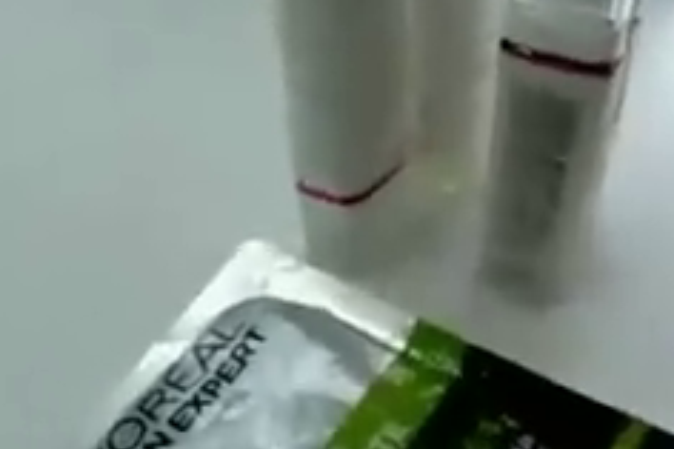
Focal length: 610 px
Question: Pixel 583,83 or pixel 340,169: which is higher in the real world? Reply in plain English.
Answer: It's pixel 583,83.

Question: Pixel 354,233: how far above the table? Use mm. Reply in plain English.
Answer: Its height is 18 millimetres.

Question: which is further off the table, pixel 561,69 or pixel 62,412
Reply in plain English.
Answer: Pixel 561,69 is higher.

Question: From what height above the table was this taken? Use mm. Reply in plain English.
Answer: The camera is at 140 millimetres.

